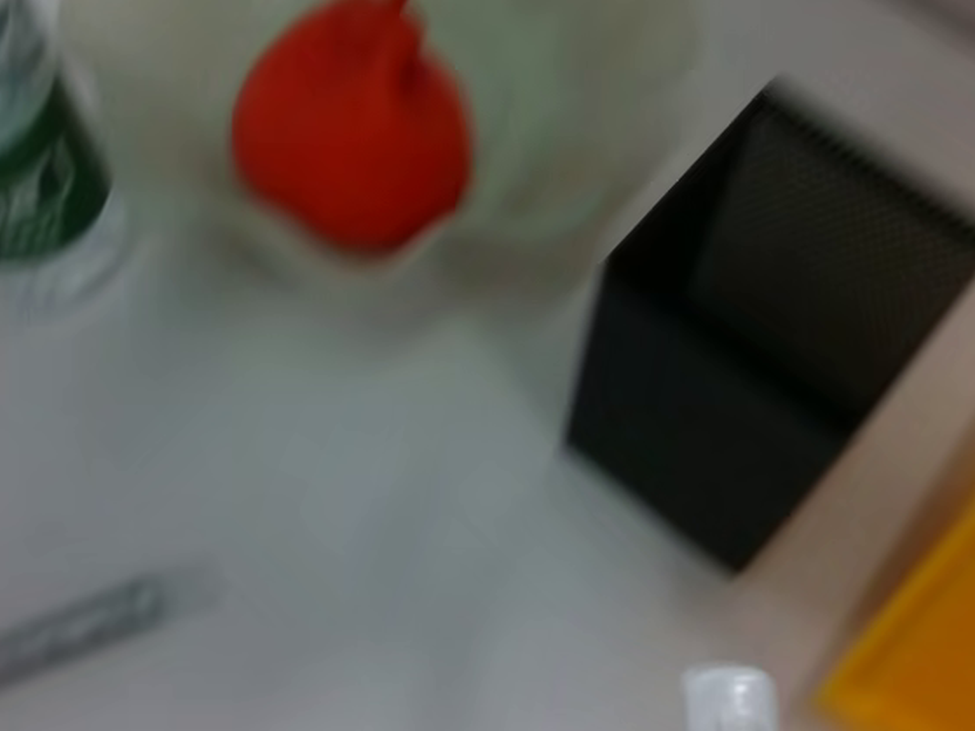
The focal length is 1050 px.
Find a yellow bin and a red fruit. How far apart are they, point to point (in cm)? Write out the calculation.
Yellow bin: pixel (921, 695), depth ≈ 32.6 cm
Red fruit: pixel (353, 131), depth ≈ 34.7 cm
Difference across the image ≈ 25.0 cm
Depth difference = 34.7 - 32.6 = 2.1 cm
Distance = √(difference across the image² + depth difference²) = √(25.0² + 2.1²) = 25.1 cm
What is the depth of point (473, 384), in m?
0.377
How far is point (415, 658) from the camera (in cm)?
33.4
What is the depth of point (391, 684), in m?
0.331
